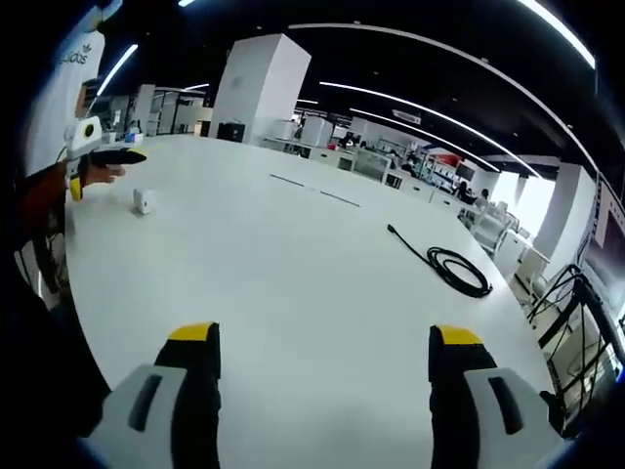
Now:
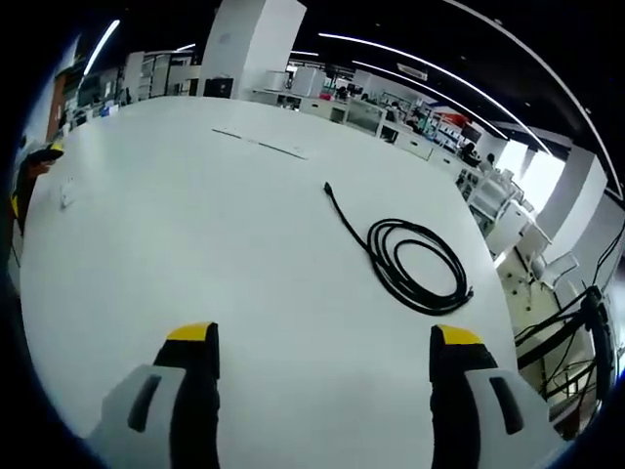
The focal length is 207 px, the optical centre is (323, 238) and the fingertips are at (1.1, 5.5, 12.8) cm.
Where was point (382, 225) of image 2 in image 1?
[431, 251]
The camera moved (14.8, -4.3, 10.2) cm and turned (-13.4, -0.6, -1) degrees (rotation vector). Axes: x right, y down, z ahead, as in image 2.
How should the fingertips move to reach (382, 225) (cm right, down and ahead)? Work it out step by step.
Same point in image 1: (431, 251)
Lens distortion: too large to triangulate
Depth by eye ≈ 27.6 cm
Right of the camera ≈ 8.1 cm
Down from the camera ≈ -1.8 cm
Offset = (right, down, depth) − fingertips = (8.1, -1.8, 27.6) − (1.1, 5.5, 12.8) = (7.0, -7.3, 14.8) cm
Between the fingers? no
